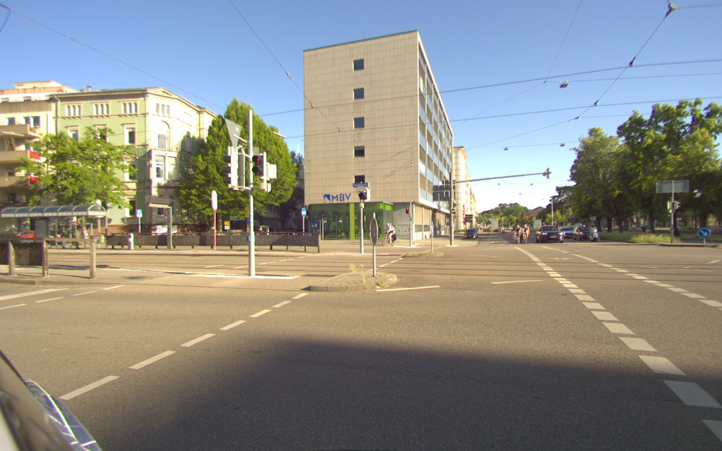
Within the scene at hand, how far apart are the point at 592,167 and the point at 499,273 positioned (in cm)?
7565

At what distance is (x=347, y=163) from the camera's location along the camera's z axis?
4409 cm

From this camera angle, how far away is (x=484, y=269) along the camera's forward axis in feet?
39.4

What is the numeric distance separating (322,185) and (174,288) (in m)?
36.9

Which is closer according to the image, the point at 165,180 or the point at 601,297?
the point at 601,297

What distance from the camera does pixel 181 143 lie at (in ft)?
145

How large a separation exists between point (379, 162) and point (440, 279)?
3443cm

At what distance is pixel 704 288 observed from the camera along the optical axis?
24.5ft

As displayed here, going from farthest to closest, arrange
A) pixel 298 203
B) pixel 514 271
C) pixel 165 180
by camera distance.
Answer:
pixel 298 203, pixel 165 180, pixel 514 271

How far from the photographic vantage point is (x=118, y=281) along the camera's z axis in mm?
9914

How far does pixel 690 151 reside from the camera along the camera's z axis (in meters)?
40.0

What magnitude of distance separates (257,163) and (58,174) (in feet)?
116

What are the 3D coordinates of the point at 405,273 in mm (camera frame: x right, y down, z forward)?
(1498, 1444, 11249)

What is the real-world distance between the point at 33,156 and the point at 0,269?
37492 mm

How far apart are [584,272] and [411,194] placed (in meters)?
30.9

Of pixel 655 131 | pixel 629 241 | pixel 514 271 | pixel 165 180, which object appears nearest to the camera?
pixel 514 271

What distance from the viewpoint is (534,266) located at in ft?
42.0

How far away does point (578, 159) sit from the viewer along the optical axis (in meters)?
71.1

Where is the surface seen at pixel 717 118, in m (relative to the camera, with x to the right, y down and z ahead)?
(43.48, -12.38, 45.06)

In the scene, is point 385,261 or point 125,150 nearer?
point 385,261

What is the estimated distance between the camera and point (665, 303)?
618 cm

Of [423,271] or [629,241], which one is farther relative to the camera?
[629,241]

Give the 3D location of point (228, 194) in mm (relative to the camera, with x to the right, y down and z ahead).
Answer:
(-13042, -2946, 38466)
